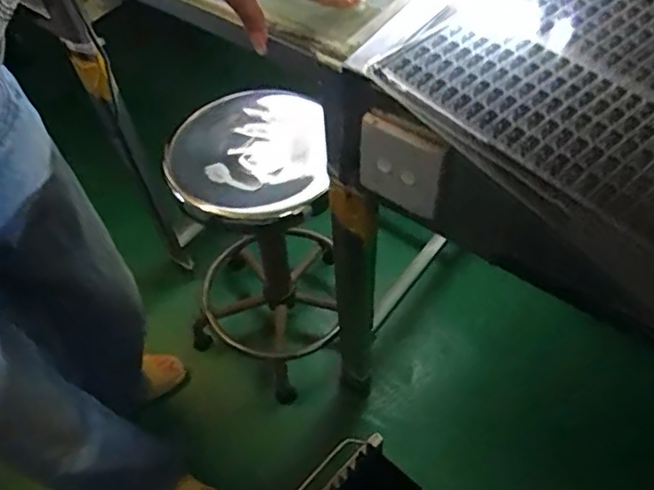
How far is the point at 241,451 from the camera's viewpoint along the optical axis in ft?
3.717

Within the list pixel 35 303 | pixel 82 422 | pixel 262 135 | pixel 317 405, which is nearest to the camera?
pixel 35 303

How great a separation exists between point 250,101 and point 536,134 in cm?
53.3

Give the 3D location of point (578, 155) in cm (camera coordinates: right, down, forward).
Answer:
(19.2, -6.7, 44.5)

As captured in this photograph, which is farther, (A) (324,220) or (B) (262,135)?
(A) (324,220)

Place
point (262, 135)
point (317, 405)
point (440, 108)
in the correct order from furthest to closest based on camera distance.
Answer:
point (317, 405), point (262, 135), point (440, 108)

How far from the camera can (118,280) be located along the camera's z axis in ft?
2.516

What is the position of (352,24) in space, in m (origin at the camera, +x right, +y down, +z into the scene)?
(0.024, -0.206, 0.560)

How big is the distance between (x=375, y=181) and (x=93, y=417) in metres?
0.517

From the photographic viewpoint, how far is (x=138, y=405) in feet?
3.052

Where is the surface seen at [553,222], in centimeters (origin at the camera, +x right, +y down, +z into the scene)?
(16.8, -1.5, 42.9)

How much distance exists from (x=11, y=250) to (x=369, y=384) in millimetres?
745

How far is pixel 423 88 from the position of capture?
0.496m

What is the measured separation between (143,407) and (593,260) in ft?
2.528

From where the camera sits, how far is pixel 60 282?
2.188 feet

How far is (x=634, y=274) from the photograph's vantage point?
40.5 centimetres

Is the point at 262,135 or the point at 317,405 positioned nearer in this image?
the point at 262,135

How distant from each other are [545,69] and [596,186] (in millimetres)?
126

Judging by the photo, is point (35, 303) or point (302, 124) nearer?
point (35, 303)

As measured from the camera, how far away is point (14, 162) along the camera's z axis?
1.914ft

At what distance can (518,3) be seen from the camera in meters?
0.929

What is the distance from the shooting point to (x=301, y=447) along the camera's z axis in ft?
3.718

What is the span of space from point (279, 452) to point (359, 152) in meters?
0.777
